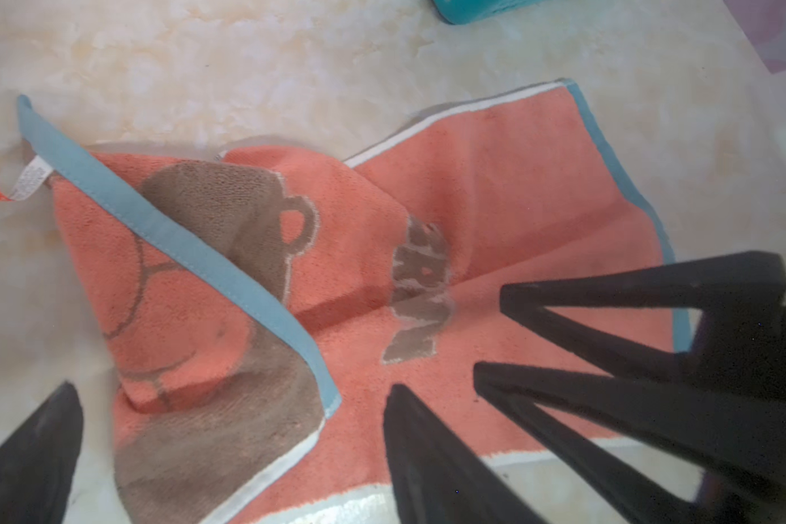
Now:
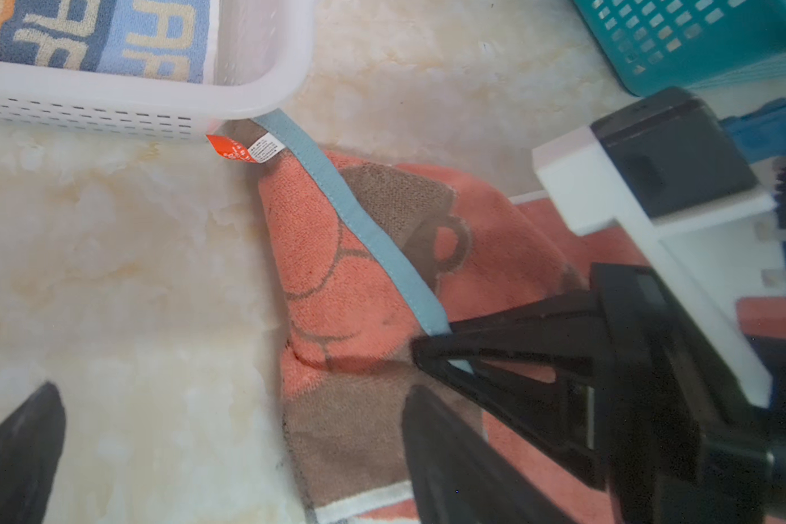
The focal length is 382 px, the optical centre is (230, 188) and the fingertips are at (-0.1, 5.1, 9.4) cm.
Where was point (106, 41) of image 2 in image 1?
out of view
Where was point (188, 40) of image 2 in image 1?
out of view
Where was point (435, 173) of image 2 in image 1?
[255, 157]
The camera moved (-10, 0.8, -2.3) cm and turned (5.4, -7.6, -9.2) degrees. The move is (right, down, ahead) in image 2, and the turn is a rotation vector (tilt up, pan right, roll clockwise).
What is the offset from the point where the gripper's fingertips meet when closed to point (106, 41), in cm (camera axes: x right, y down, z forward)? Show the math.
Match in image 1: out of view, so can't triangulate
Depth by eye ~ 23.1 cm
Right of the camera ~ -7.5 cm
Down from the camera ~ -8.3 cm
From the fingertips = (right, down, depth) - fingertips = (-7.5, -8.3, 23.1) - (-0.1, 5.1, 9.4) = (-7.4, -13.4, 13.7) cm
Between the fingers? no
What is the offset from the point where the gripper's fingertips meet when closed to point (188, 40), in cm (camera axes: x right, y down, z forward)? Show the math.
Match in image 1: out of view, so can't triangulate
Depth by eye ~ 24.0 cm
Right of the camera ~ -2.6 cm
Down from the camera ~ -8.7 cm
From the fingertips = (right, down, depth) - fingertips = (-2.6, -8.7, 24.0) - (-0.1, 5.1, 9.4) = (-2.5, -13.8, 14.6) cm
Between the fingers? no
